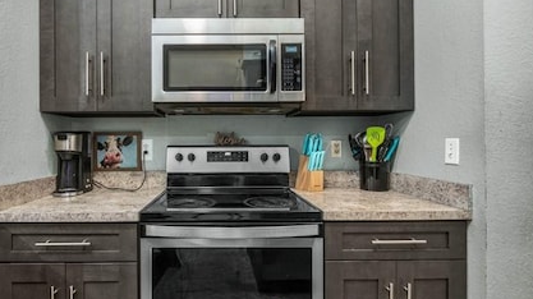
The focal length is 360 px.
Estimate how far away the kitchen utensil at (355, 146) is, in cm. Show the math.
Edges: (352, 134), (358, 161)
Real span: about 16.5 cm
Span in the image = sqrt((358 - 352)^2 + (161 - 134)^2) = 28 px
Depth = focal length * real span / span in the image = 360 * 16.5 / 28 = 212.1 cm
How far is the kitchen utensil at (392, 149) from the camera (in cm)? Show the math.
Edges: (398, 136), (386, 162)
Real span: about 16.6 cm
Span in the image = sqrt((398 - 386)^2 + (162 - 136)^2) = 29 px
Depth = focal length * real span / span in the image = 360 * 16.6 / 29 = 206.1 cm
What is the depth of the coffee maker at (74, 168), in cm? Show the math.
Edges: (72, 131), (73, 195)
Real span: about 35.1 cm
Span in the image = sqrt((73 - 72)^2 + (195 - 131)^2) = 64 px
Depth = focal length * real span / span in the image = 360 * 35.1 / 64 = 197.4 cm
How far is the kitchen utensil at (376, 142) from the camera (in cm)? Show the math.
Edges: (375, 125), (374, 162)
Real span: about 20.7 cm
Span in the image = sqrt((375 - 374)^2 + (162 - 125)^2) = 37 px
Depth = focal length * real span / span in the image = 360 * 20.7 / 37 = 201.4 cm
